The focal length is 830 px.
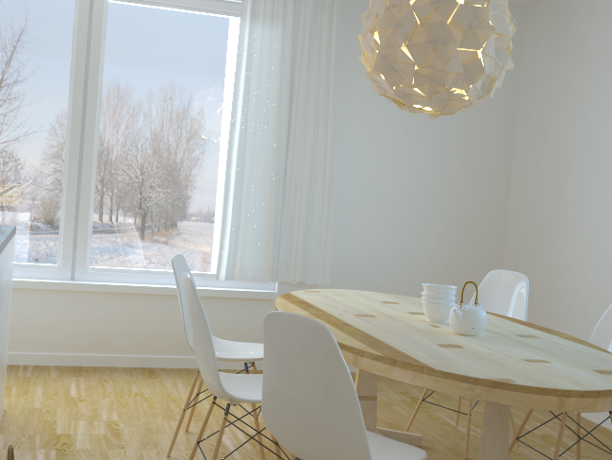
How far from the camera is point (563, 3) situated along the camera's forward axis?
5.66 m

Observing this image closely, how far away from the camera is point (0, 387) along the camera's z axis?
3.79 meters

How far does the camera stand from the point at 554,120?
5.68m

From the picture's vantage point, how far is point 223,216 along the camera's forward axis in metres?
5.55

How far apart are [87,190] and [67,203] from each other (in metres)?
0.15

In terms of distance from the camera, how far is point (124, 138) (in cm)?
545

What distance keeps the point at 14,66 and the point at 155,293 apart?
1695 mm

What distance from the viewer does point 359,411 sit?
2263 millimetres

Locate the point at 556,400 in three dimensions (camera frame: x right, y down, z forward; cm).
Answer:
(73, 50, 246)

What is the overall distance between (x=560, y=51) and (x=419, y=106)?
261 cm

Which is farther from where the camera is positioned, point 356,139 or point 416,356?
point 356,139

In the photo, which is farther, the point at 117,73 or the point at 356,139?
the point at 356,139

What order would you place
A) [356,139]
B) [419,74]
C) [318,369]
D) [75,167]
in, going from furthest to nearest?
[356,139], [75,167], [419,74], [318,369]

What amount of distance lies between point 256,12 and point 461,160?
71.1 inches

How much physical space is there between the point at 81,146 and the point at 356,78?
192 centimetres

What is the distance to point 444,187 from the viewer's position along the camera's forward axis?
19.8 feet

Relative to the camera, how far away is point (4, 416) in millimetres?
4151

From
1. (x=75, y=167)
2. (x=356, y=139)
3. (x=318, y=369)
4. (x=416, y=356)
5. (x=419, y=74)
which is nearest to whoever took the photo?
(x=318, y=369)

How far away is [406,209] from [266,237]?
1078 mm

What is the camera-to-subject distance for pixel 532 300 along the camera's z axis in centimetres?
580

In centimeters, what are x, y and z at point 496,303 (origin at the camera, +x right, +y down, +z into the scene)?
(104, 40, 458)

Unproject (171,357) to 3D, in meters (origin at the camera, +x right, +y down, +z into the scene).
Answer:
(-0.90, 0.85, 5.54)

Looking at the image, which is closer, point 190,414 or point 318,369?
point 318,369
